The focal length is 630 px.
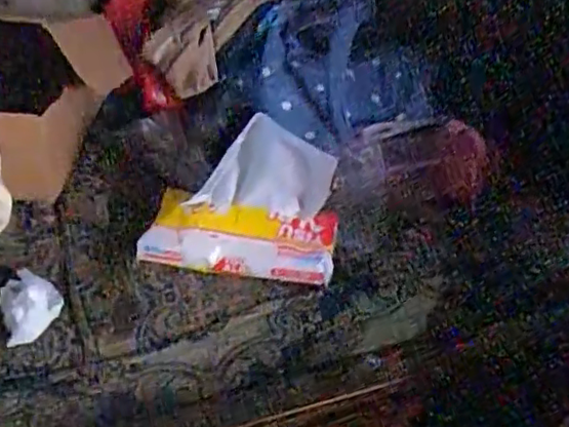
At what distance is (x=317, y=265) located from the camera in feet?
1.885

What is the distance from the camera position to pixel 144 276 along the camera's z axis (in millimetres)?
568

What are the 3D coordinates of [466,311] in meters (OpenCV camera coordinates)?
(0.168, 0.090, 0.592)

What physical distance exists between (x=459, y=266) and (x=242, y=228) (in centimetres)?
21.2

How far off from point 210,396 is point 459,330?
0.232 meters

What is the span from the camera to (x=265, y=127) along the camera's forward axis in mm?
556

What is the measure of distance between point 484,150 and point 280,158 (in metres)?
0.218

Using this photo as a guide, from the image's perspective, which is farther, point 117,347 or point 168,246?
point 168,246

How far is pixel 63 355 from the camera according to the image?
499 mm

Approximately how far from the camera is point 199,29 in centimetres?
73.7

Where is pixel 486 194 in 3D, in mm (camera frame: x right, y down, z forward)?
(199, -19, 637)

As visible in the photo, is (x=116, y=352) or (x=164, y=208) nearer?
(x=116, y=352)

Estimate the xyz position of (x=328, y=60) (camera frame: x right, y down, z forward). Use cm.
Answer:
(4.9, -17.1, 70.6)

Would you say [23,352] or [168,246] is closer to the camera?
[23,352]

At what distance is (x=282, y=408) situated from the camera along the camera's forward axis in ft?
1.789

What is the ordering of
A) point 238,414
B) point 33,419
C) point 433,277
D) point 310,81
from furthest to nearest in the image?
1. point 310,81
2. point 433,277
3. point 238,414
4. point 33,419

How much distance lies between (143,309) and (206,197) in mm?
115

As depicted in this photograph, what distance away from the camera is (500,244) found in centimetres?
61.1

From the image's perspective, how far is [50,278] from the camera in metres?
0.553

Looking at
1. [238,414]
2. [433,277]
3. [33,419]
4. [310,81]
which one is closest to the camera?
[33,419]

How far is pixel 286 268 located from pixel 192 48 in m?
0.346

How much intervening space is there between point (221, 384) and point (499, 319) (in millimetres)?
255

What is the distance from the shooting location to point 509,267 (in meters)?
0.600
